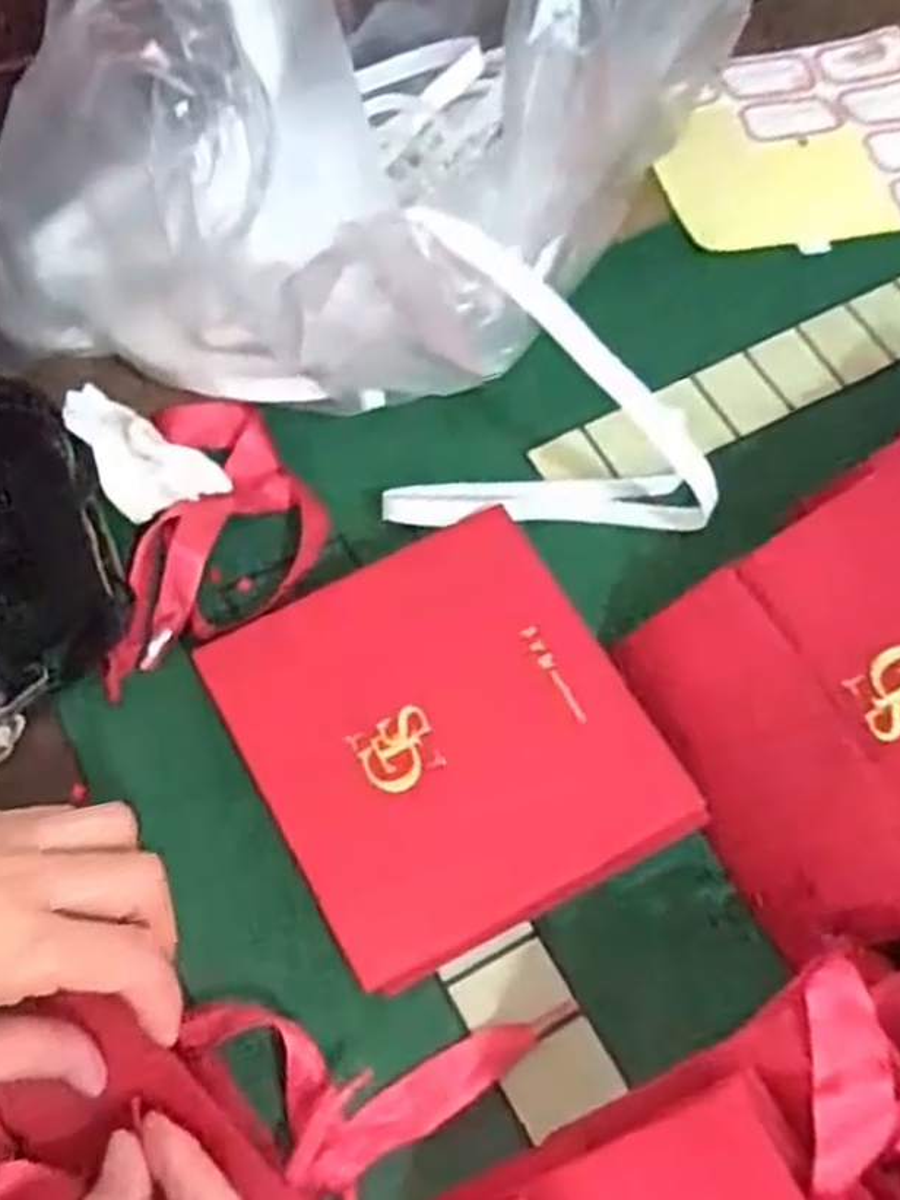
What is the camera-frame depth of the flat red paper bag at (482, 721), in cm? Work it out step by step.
Opposite edges: (355, 571), (542, 914)
Real size across the view: about 14.7 cm
Size in the image = sqrt((542 - 355)^2 + (914 - 571)^2) = 391 px
Focal length: about 1110 px
Depth = focal length * real size / size in the image = 1110 * 14.7 / 391 = 41.7 cm
